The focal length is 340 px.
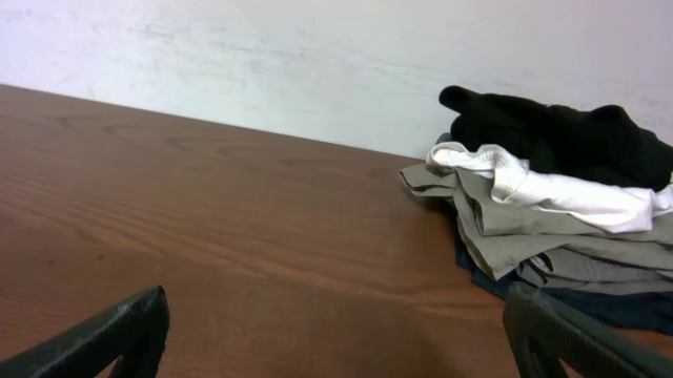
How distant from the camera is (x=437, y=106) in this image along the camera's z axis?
564 millimetres

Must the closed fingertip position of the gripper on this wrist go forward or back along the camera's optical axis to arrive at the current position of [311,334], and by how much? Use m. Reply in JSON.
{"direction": "forward", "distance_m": 0.187}

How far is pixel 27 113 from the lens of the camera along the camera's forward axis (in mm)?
569

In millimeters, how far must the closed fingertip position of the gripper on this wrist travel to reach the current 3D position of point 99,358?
54

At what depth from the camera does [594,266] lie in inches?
12.31

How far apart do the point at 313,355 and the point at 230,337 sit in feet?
0.221

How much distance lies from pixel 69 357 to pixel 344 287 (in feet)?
0.932

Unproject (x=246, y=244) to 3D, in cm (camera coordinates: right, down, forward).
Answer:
(-9.3, 6.1, 36.6)

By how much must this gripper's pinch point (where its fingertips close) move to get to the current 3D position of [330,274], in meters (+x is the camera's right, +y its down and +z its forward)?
(-0.002, 0.053, 0.248)

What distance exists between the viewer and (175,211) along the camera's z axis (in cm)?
39.8

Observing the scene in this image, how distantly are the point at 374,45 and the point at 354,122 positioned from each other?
0.129m

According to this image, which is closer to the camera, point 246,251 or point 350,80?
point 246,251

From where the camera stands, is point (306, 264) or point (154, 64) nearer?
point (306, 264)

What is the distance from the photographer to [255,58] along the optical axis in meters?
0.569

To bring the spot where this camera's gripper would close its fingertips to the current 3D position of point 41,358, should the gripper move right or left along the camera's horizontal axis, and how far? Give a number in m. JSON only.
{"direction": "left", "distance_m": 0.050}

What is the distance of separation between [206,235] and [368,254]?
17.8 cm

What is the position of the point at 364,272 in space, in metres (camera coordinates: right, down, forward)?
(0.032, 0.088, 0.352)

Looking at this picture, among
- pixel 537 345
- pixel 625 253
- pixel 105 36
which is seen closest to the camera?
pixel 537 345

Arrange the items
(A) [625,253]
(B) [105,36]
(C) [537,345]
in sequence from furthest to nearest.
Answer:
(B) [105,36]
(A) [625,253]
(C) [537,345]

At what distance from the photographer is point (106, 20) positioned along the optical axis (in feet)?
1.889

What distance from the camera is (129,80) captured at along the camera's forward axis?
62.4 cm

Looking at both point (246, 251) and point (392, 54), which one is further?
point (392, 54)

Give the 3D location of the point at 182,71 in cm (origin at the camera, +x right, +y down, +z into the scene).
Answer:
(-26.7, -20.5, 60.0)

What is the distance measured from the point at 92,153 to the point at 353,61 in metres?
0.414

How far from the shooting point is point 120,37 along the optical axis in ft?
1.924

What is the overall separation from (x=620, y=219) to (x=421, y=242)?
19.1cm

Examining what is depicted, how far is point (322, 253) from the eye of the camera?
36.8cm
